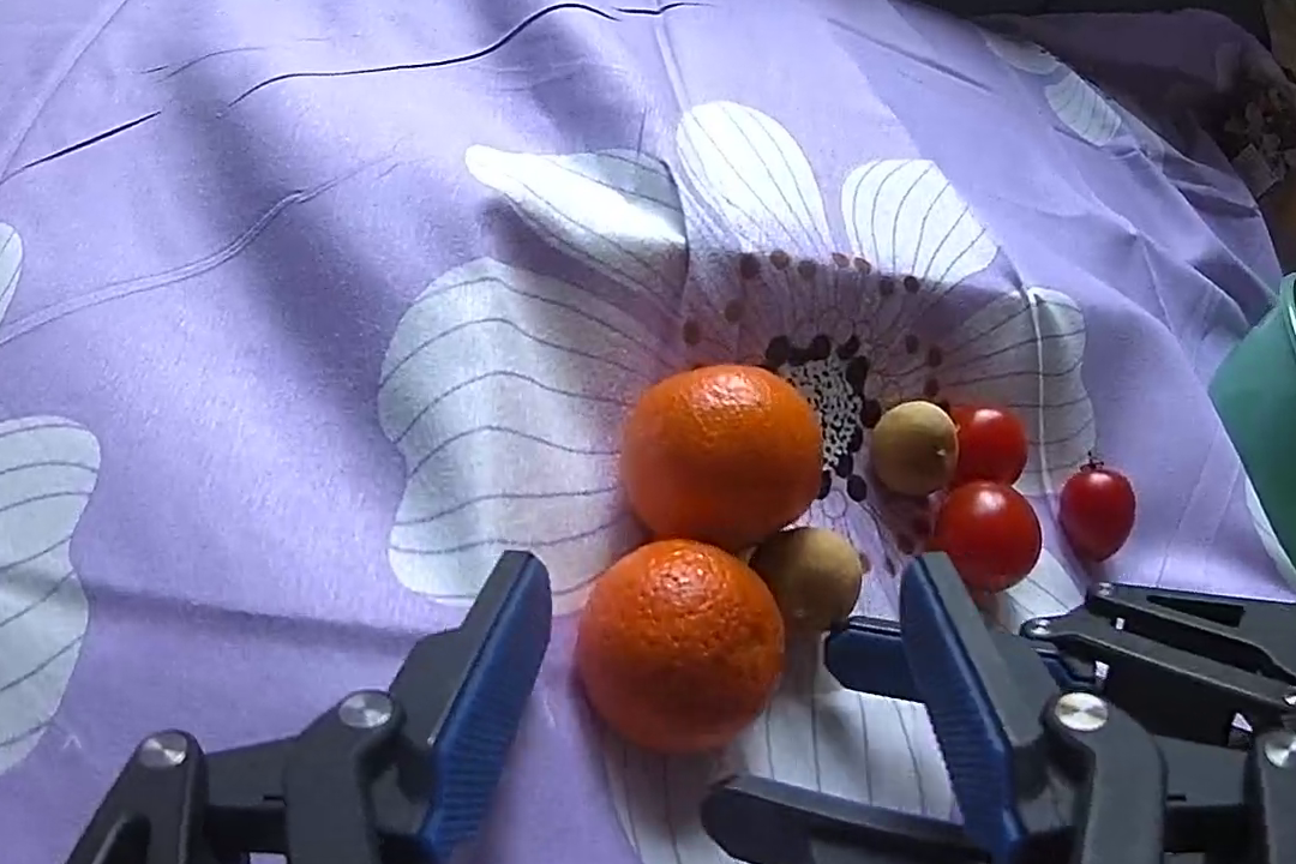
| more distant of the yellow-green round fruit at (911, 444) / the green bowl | The green bowl. |
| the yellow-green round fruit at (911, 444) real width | 1.0in. |
